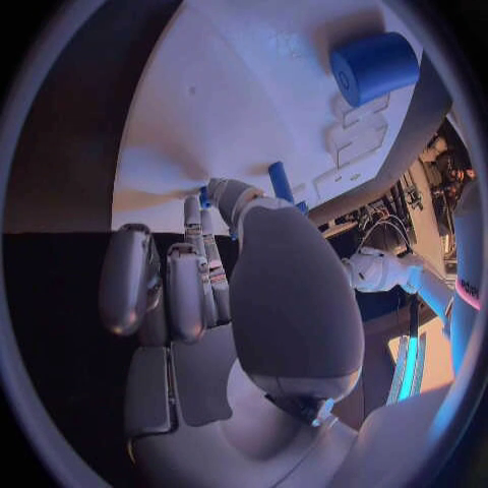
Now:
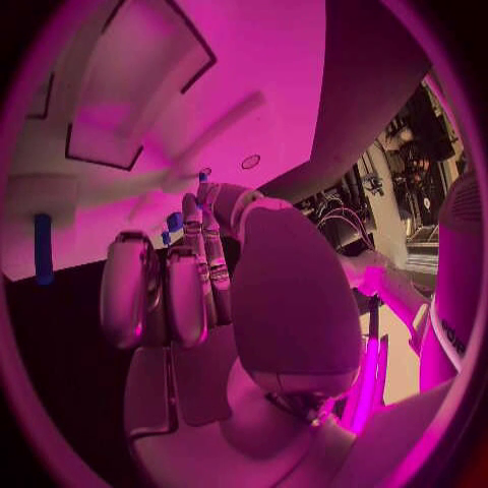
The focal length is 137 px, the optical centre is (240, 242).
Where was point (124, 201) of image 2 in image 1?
[295, 183]
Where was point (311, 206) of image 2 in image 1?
[355, 220]
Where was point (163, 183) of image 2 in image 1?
[318, 179]
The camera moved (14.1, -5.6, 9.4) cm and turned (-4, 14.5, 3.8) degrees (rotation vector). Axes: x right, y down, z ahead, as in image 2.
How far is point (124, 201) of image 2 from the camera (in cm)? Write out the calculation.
In image 1: (295, 183)
Lens distortion: too large to triangulate
Estimated depth ≈ 10.3 cm
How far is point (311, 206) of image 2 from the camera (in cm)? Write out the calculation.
In image 1: (355, 220)
Lens distortion: too large to triangulate
Estimated depth ≈ 147.2 cm
